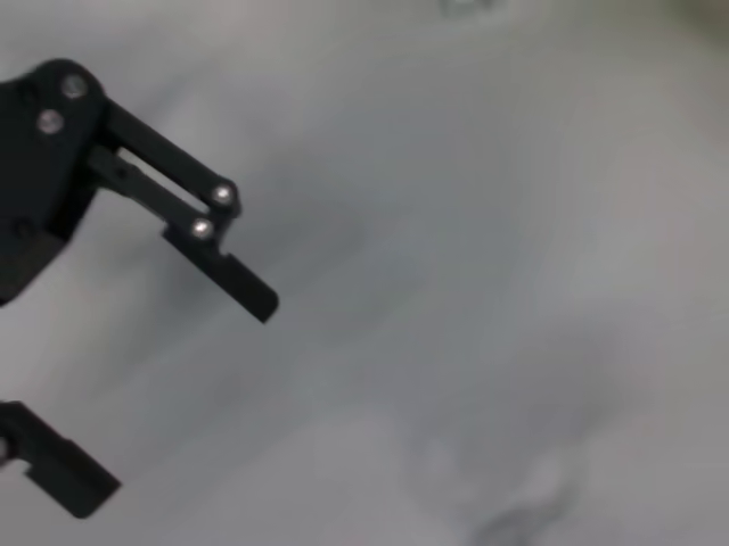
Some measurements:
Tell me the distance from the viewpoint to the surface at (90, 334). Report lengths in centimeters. roughly 27.4 cm
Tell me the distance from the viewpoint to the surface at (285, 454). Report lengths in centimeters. roughly 25.0 cm
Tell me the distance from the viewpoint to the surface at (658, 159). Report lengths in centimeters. roughly 23.8 cm
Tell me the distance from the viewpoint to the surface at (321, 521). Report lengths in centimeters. roughly 24.4 cm
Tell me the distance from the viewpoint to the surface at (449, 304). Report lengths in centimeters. roughly 24.6 cm
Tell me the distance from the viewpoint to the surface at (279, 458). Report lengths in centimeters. roughly 25.0 cm
